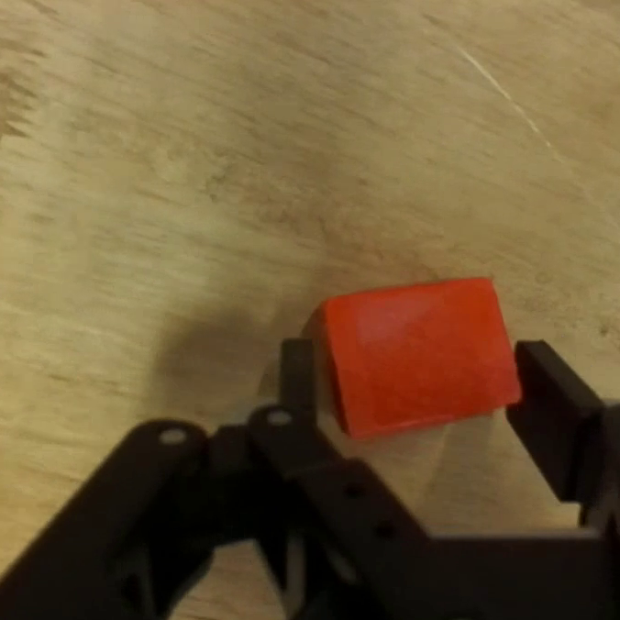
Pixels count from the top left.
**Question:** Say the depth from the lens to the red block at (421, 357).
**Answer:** 15 cm.

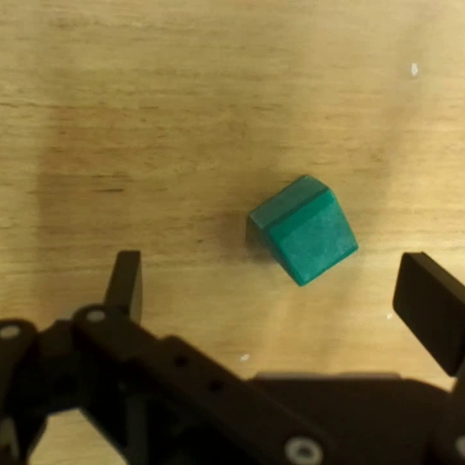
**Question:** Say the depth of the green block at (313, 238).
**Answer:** 20 cm.

